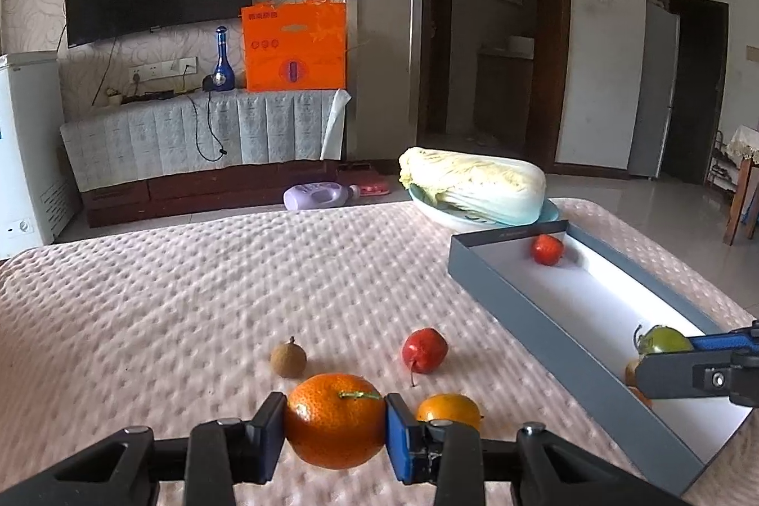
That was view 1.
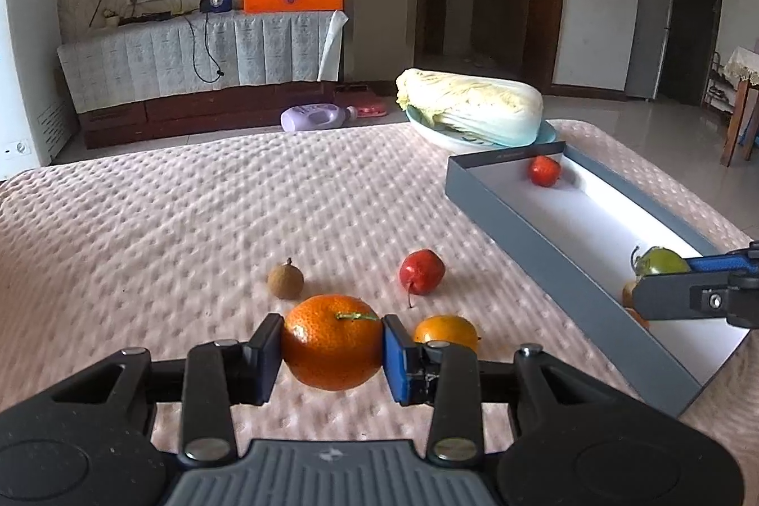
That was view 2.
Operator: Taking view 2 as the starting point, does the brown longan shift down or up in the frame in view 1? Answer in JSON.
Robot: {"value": "down"}
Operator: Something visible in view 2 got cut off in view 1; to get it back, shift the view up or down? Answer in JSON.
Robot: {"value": "down"}
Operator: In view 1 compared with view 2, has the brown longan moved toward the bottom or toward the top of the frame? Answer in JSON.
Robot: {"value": "toward the bottom"}
